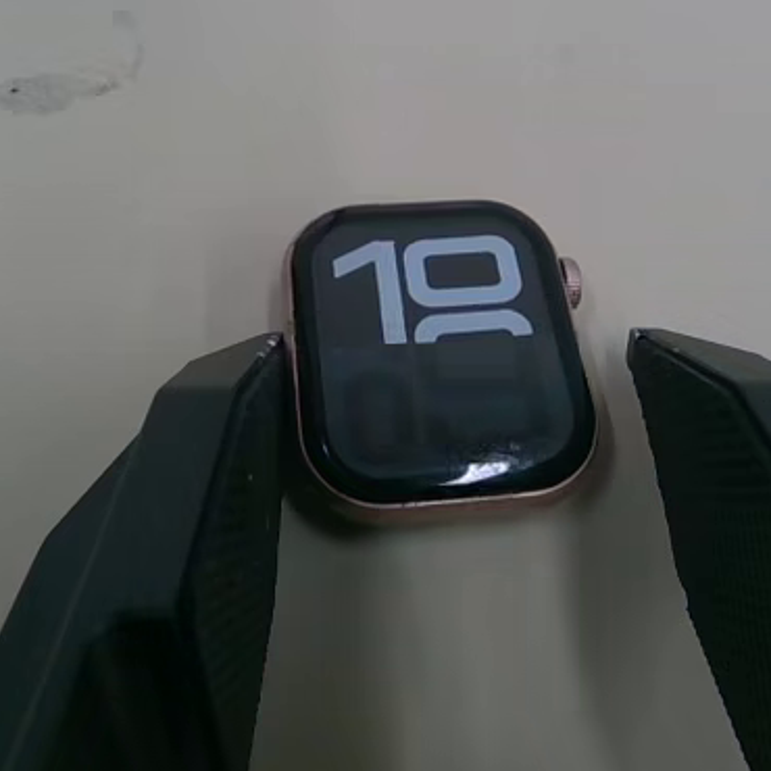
Width of the watch near (432,344) please. I need it in meters. Leave out the unit.
Answer: 0.034
What's the camera depth reading for the watch near (432,344) in meters? Leave out the unit.
Answer: 0.098
